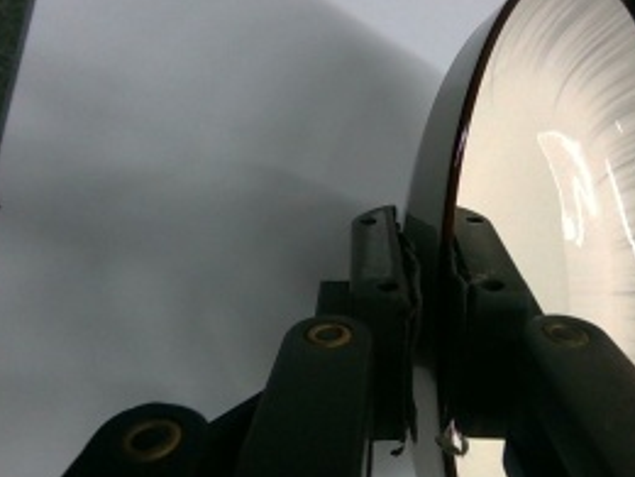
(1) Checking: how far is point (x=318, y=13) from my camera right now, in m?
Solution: Estimated at 0.222 metres.
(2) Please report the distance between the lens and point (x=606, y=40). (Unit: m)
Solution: Close to 0.164 metres.
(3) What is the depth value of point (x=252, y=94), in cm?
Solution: Looks like 19.4 centimetres.
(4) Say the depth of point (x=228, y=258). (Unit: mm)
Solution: 176 millimetres.
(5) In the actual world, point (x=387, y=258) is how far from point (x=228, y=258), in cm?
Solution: approx 9.5 centimetres
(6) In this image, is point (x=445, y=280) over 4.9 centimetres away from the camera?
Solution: Yes.
